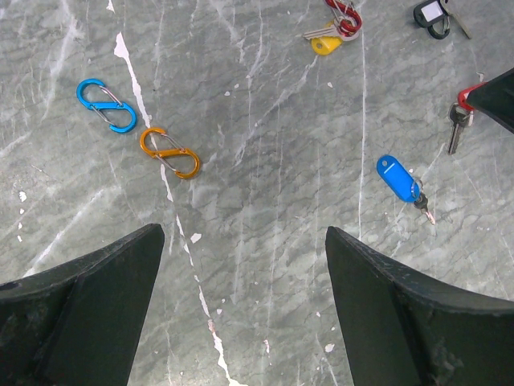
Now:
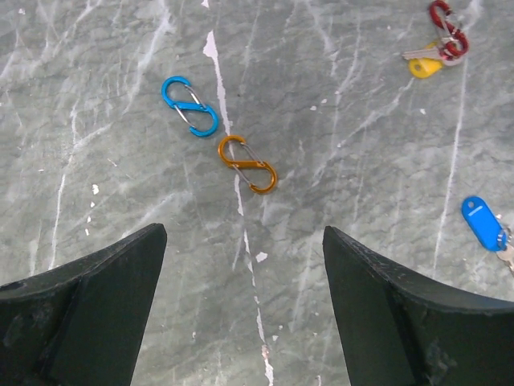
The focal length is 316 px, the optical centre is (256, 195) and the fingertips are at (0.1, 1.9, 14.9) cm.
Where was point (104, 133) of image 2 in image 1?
[24, 141]
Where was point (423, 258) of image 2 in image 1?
[348, 217]
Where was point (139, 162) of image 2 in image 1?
[64, 164]
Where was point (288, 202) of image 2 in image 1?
[215, 183]
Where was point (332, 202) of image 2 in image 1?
[257, 177]
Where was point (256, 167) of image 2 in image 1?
[179, 154]
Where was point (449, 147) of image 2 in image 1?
[358, 114]
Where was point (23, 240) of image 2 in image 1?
out of view
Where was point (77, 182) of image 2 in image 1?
[3, 192]
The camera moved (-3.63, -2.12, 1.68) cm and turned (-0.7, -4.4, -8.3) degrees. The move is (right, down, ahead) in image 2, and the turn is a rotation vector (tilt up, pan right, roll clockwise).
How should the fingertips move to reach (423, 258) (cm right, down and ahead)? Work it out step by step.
In image 1: (348, 217)
Lens distortion: small
Without the rotation = (348, 217) rotated by (0.7, 4.4, 8.3) degrees = (371, 229)
Shift in x = 371 - 423 = -52 px
Pixels from centre = 371 - 256 = 115 px
Depth = (focal length * move right - pixels from centre * move ahead) / shift = (316 * (-3.63) - 115 * 1.68) / (-52) = (-1147.08 - 193.2) / (-52) = -1340.28 / (-52) = 25.8 cm
Right of the camera ≈ 13.8 cm
Down from the camera ≈ 5.2 cm
Offset = (right, down, depth) - fingertips = (13.8, 5.2, 25.8) - (0.1, 1.9, 14.9) = (13.7, 3.3, 10.9) cm
If I closed now, would that point be between the fingertips? no
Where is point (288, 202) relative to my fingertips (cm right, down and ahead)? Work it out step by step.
In image 1: (215, 183)
Lens distortion: small
Without the rotation = (215, 183) rotated by (0.7, 4.4, 8.3) degrees = (242, 175)
Shift in x = 242 - 288 = -46 px
Pixels from centre = 242 - 256 = -14 px
Depth = (focal length * move right - pixels from centre * move ahead) / shift = (316 * (-3.63) - (-14) * 1.68) / (-46) = (-1147.08 - (-23.52)) / (-46) = -1123.56 / (-46) = 24.4 cm
Right of the camera = (x - centre x) * depth / focal length = (288 - 256) * 24.4 / 316 = 2.5 cm
Down from the camera = (y - centre y) * depth / focal length = (202 - 195) * 24.4 / 316 = 0.5 cm
Offset = (right, down, depth) - fingertips = (2.5, 0.5, 24.4) - (0.1, 1.9, 14.9) = (2.4, -1.4, 9.5) cm
If I closed now, would that point be between the fingertips? no
